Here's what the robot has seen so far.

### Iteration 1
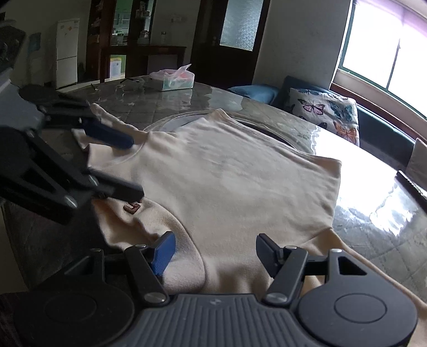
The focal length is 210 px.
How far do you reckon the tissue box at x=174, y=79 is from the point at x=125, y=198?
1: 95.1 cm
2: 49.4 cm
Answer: 2
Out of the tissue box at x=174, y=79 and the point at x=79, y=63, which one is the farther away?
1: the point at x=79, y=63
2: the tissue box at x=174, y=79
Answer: 1

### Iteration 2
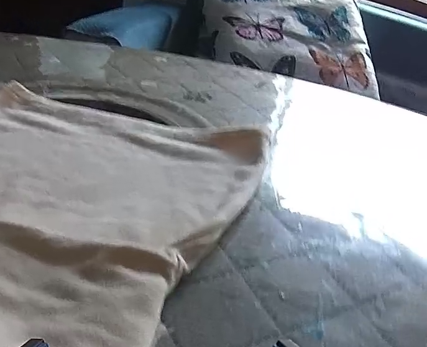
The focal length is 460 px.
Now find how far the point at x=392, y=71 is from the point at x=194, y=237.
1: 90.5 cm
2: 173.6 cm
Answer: 2
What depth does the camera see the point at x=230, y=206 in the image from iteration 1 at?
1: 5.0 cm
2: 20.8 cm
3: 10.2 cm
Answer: 2
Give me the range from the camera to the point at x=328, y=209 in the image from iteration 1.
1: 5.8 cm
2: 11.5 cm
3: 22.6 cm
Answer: 3
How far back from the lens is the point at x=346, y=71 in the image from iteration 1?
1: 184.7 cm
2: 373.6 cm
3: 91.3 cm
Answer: 1
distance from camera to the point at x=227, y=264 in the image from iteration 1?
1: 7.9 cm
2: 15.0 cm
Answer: 2
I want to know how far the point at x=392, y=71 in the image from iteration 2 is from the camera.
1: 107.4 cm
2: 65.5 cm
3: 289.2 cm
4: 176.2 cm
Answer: 4
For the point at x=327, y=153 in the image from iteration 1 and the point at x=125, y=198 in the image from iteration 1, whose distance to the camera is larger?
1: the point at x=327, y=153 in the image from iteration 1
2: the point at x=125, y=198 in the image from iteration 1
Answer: 1
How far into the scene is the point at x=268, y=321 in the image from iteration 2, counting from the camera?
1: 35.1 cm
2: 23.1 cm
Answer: 2
